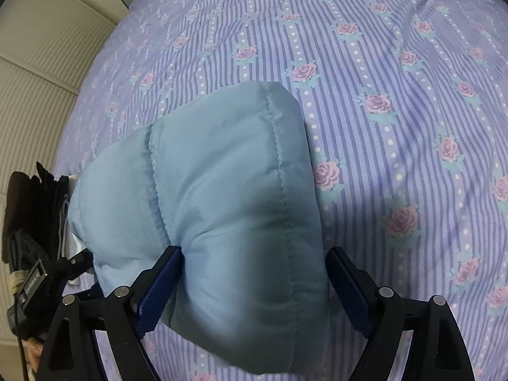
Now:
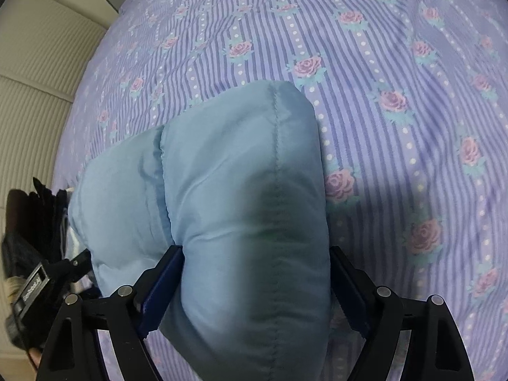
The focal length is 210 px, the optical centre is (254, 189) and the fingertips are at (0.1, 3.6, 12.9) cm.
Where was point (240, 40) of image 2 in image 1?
[246, 45]
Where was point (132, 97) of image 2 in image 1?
[142, 91]
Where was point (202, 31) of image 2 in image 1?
[212, 34]
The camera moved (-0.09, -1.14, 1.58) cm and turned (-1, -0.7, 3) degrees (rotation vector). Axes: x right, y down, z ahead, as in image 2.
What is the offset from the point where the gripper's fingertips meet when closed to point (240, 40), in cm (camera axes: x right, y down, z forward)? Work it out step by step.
Match in image 1: (246, 45)
Lens distortion: too large to triangulate
Depth ≈ 14.4 cm
Right of the camera ≈ -1.2 cm
Down from the camera ≈ -12.6 cm
From the fingertips = (right, down, depth) − fingertips = (-1.2, -12.6, 14.4) − (0.1, 3.6, 12.9) = (-1.3, -16.2, 1.5) cm
If I closed now, would that point be between the fingertips? no
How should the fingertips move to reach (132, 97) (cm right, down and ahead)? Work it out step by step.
Match in image 1: (142, 91)
Lens distortion: too large to triangulate
Depth ≈ 20.8 cm
Right of the camera ≈ -15.0 cm
Down from the camera ≈ -11.4 cm
From the fingertips = (right, down, depth) − fingertips = (-15.0, -11.4, 20.8) − (0.1, 3.6, 12.9) = (-15.1, -15.0, 7.9) cm
If I closed now, would that point be between the fingertips? no
